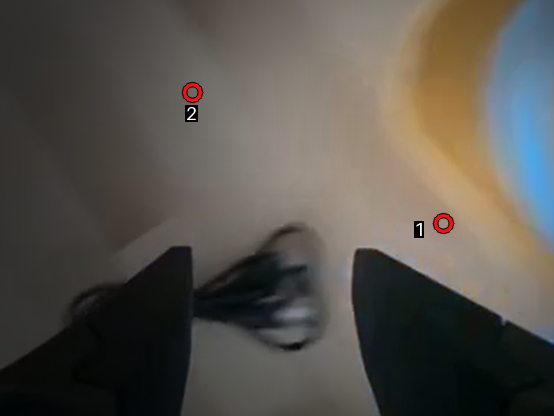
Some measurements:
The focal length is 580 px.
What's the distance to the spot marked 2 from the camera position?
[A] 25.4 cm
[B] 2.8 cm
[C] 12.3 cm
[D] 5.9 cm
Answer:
[A]
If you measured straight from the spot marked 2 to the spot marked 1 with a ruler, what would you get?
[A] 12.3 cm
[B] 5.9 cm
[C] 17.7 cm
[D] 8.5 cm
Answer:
[A]
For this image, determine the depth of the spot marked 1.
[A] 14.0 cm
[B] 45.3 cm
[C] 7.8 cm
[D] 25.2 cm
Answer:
[D]
